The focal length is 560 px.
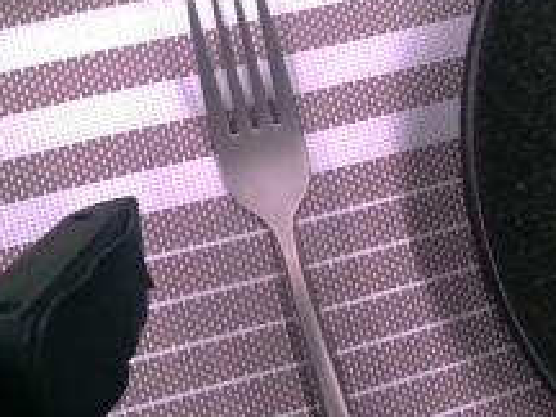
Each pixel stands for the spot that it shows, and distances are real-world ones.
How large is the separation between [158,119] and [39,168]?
1.32 inches

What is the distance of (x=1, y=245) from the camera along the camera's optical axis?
0.499ft

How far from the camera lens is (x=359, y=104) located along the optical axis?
0.157 meters

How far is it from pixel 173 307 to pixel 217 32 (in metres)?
0.077

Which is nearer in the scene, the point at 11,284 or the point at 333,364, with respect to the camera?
the point at 11,284

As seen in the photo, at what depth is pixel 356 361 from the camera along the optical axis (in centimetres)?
15.8

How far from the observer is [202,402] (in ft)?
0.511

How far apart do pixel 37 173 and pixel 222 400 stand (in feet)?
0.259

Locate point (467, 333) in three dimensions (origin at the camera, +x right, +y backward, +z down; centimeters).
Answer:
(5.5, -16.0, 3.6)

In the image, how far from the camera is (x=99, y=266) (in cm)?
7.9

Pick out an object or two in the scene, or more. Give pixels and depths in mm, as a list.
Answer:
- fork (268,184): 154 mm

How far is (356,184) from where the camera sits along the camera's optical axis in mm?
158

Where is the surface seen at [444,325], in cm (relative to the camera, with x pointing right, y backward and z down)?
(4.8, -16.0, 3.4)

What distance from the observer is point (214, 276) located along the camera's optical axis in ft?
0.510

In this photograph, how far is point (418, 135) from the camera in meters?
0.159

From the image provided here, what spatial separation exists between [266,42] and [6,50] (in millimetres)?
69
